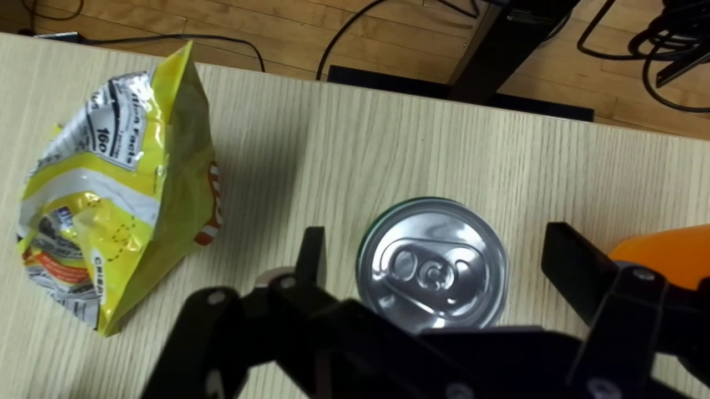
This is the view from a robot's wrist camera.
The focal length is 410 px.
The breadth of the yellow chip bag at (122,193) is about 0.082 m.
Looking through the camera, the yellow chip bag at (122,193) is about 0.176 m away.
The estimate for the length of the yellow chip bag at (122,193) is 0.122 m.
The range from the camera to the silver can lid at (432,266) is 0.144 m.
